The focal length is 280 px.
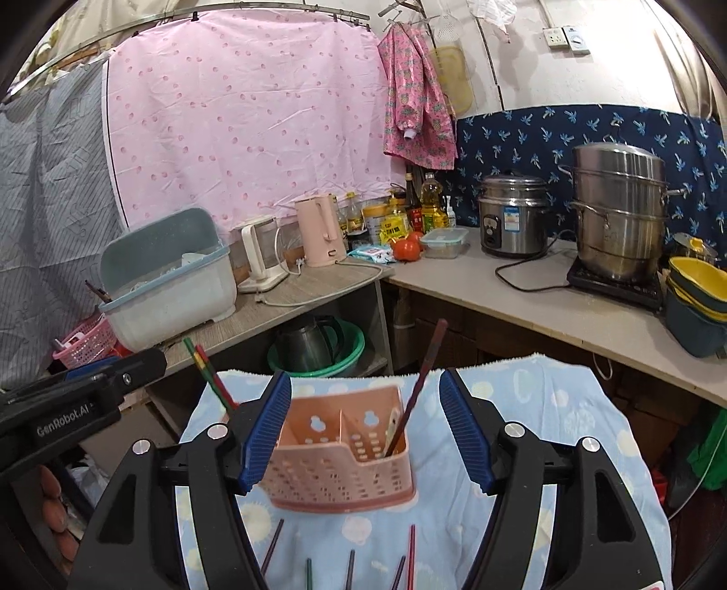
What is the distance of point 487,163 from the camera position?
100.8 cm

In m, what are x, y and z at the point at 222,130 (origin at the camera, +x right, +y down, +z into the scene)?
(-0.488, -0.600, 0.735)

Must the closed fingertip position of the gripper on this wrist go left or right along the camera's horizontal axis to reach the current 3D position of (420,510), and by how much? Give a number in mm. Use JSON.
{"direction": "right", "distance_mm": 63}

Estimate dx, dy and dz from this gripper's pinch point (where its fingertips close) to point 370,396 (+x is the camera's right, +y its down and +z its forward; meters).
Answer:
(0.004, 0.055, 0.143)

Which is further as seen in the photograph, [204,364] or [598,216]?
[598,216]

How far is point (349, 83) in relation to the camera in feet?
3.179

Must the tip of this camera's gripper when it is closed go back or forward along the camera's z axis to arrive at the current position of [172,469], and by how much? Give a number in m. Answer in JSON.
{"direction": "back", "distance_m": 0.071}

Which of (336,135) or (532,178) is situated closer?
(532,178)

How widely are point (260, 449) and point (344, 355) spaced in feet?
2.983

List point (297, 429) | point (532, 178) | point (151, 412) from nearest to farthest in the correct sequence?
point (297, 429) < point (151, 412) < point (532, 178)

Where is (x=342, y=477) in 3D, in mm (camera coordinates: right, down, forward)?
(-23, 169, 240)

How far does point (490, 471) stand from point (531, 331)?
655 millimetres

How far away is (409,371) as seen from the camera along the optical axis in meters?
1.150

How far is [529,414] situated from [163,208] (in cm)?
108.9

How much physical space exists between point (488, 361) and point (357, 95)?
47.96 inches

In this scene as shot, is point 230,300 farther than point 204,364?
Yes

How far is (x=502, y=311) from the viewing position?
1.871 feet

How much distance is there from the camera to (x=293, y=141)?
3.002 ft

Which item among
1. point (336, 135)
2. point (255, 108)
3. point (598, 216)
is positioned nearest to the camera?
point (598, 216)

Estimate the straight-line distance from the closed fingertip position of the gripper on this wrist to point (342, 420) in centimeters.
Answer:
17.2

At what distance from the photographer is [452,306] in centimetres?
86.2

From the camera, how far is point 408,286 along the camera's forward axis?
2.620ft

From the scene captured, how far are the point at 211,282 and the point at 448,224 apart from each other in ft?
2.988

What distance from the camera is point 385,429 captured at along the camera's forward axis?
292 mm

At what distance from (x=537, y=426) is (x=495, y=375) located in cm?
12.2

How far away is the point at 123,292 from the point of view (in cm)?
64.2

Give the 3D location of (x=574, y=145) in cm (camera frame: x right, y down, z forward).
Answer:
(72.5, -55.6, 65.7)
